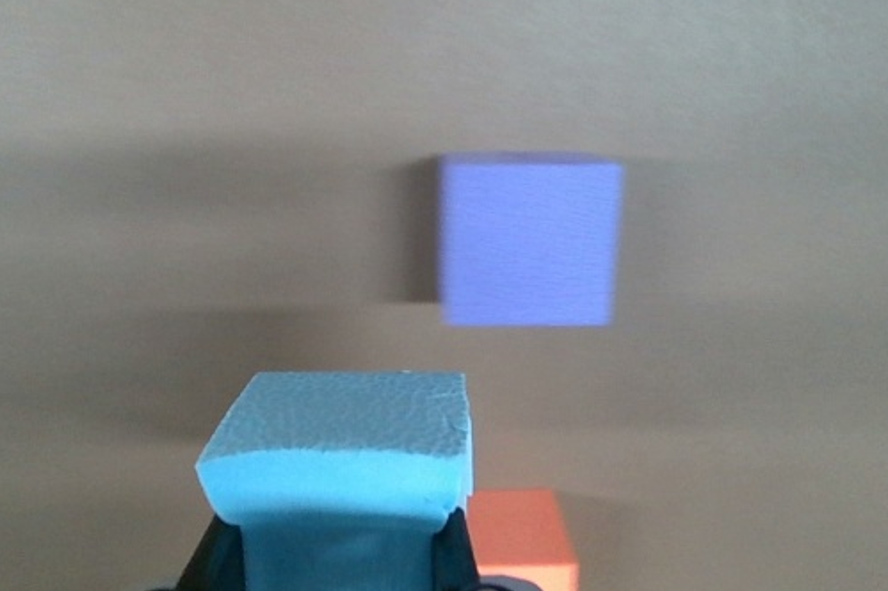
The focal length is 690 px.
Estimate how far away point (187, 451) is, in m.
0.333
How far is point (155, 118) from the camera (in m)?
0.289
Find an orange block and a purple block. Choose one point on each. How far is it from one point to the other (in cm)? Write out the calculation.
Orange block: at (516, 527), depth ≈ 32.0 cm
Purple block: at (529, 219), depth ≈ 23.8 cm
Gap across the image ≈ 13.5 cm
Depth gap = 32.0 - 23.8 = 8.2 cm
Total distance = sqrt(gap across the image^2 + depth gap^2) = sqrt(13.5^2 + 8.2^2) = 15.8 cm
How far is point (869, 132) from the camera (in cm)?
27.9
